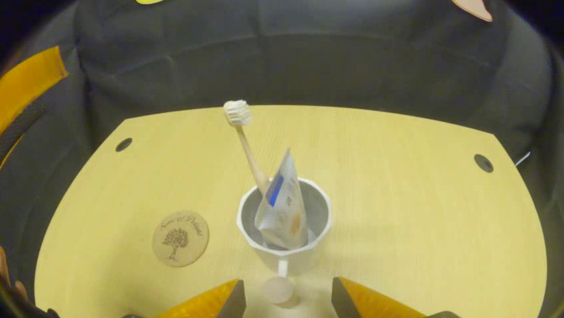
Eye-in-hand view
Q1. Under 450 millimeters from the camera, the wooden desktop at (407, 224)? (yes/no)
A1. yes

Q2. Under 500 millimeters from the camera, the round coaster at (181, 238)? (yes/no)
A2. yes

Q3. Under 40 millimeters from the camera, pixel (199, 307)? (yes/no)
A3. no

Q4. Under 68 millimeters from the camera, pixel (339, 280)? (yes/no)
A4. no

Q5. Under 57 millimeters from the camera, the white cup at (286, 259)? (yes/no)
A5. no

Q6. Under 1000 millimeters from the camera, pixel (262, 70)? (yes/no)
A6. yes

